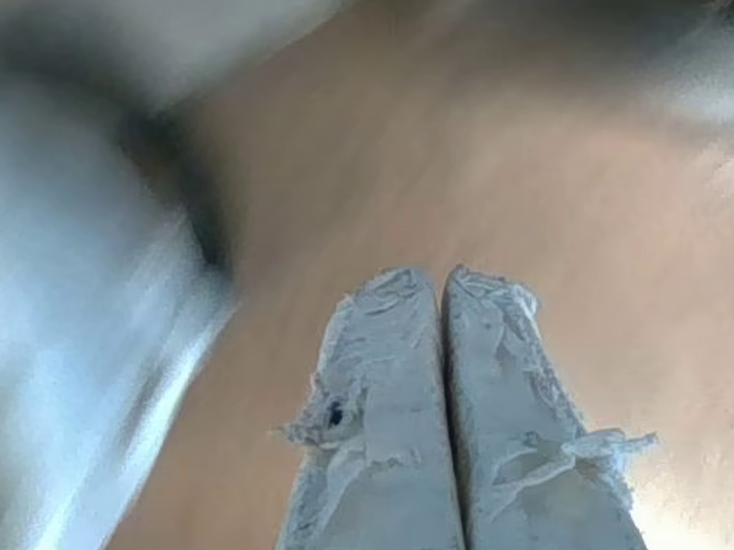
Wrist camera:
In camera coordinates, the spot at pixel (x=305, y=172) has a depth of 577 millimeters.
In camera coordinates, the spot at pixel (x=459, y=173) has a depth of 581 millimeters.
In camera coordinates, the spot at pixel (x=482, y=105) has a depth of 579 millimeters.
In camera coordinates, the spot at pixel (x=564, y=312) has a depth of 593 millimeters.
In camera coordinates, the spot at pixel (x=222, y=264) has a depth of 576 millimeters.
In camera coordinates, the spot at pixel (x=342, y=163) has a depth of 578 millimeters.
